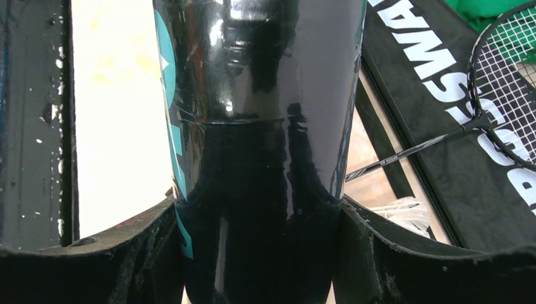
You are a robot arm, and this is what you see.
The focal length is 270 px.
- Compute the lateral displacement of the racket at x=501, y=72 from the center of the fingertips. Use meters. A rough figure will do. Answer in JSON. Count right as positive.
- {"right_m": 0.27}
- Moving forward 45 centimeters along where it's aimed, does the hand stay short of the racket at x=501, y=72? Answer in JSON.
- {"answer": false}
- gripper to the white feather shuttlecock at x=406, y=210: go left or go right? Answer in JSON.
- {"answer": "right"}
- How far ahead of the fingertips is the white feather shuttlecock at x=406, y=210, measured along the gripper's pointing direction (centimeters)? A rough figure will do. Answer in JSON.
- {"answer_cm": 4}
